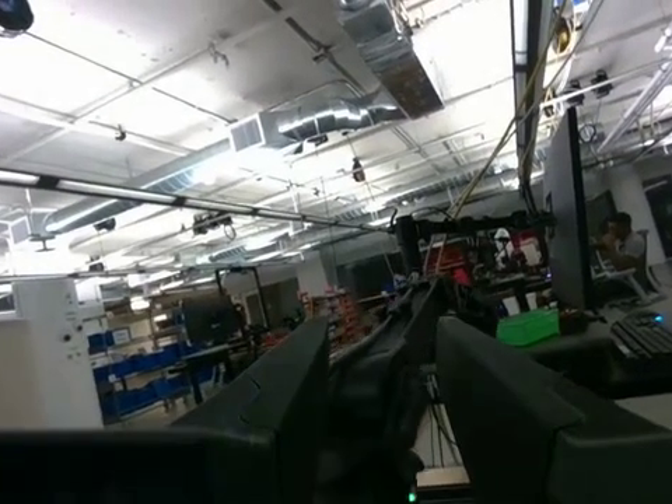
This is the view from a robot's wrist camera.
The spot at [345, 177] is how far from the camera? 5.58 m
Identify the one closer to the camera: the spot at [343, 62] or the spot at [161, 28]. the spot at [161, 28]
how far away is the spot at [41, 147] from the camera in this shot 3.68 m
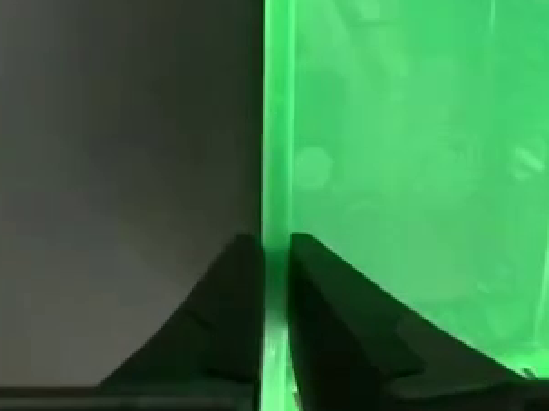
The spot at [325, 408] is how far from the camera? 0.08 m
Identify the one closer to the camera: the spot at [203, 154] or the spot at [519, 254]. the spot at [203, 154]
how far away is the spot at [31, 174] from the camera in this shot 0.15 m
